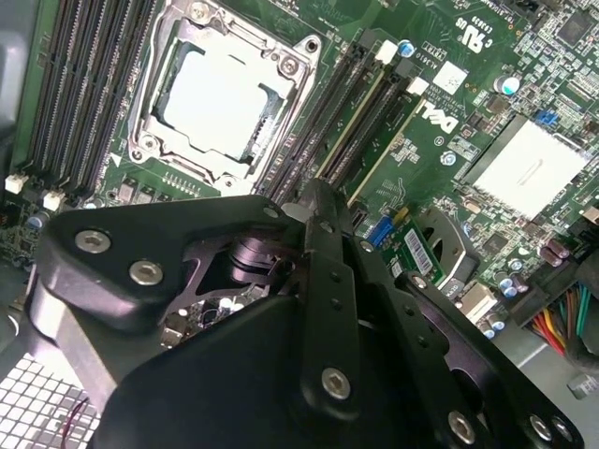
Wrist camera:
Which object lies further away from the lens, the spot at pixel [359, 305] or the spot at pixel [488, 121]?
The spot at pixel [488, 121].
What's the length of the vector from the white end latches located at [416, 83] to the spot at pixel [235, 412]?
15.3 cm.
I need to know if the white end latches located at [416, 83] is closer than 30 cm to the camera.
Yes.
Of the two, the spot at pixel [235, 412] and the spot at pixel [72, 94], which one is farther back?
The spot at pixel [72, 94].
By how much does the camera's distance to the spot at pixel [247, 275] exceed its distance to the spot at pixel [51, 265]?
4.3 cm.
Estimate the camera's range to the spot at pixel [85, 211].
7.8 cm.
